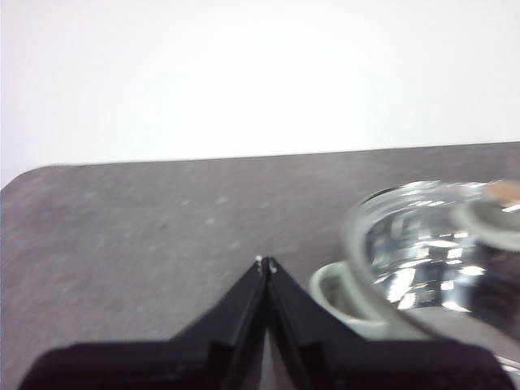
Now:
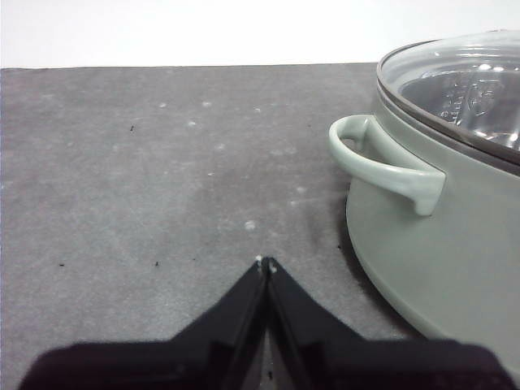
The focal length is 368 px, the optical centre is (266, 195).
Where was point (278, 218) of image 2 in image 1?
hidden
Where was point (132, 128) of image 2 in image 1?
[161, 228]
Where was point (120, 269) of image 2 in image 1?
hidden
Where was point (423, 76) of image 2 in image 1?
[385, 216]
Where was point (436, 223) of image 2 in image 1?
hidden
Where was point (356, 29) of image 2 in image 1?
[347, 124]
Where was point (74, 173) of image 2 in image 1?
[119, 276]
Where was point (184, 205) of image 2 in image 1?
[208, 305]
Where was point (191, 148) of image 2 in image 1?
[210, 247]
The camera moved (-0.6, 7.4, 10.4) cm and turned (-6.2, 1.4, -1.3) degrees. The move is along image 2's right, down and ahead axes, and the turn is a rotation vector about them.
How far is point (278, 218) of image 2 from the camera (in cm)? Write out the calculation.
Same point in image 1: hidden, so can't triangulate
Estimated depth ≈ 34.1 cm
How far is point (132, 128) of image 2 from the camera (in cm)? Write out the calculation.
Same point in image 1: (161, 228)
Lens distortion: small
Without the rotation = (161, 228) rotated by (6.2, -1.4, 1.3) degrees = (151, 186)
Parallax in y = 186 - 128 = 58 px
Pixels from centre = 186 - 195 = -9 px
Depth = (focal length × move down - pixels from centre × move ahead) / parallax = (368 × 7.4 - (-9) × 10.4) / 58 = (2723.2 - (-93.6)) / 58 = 2816.8 / 58 = 48.6 cm
